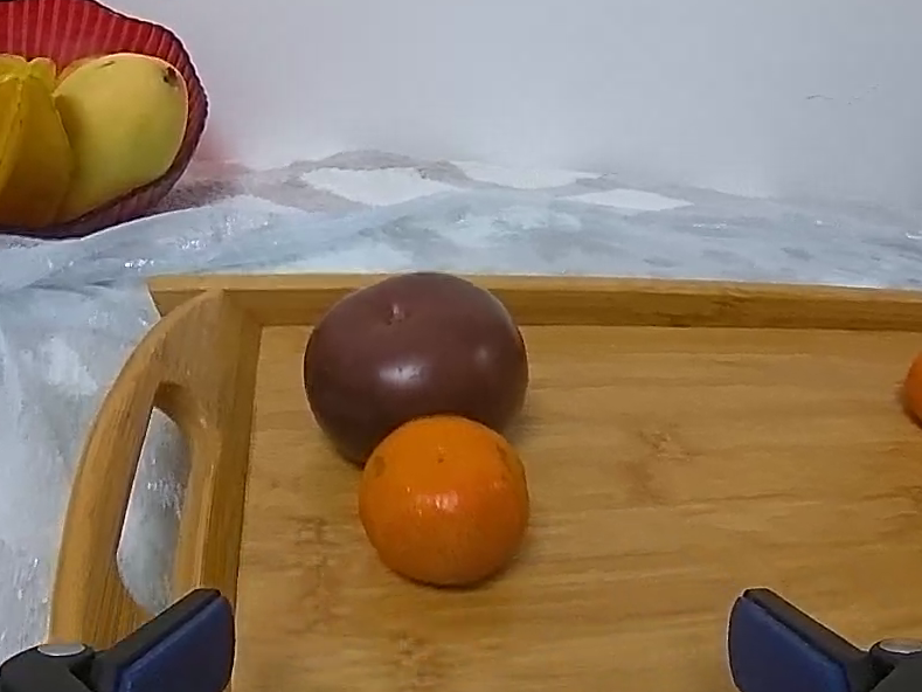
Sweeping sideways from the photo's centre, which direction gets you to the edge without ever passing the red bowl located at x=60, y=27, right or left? right
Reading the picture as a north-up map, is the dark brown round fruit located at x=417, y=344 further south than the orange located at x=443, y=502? no
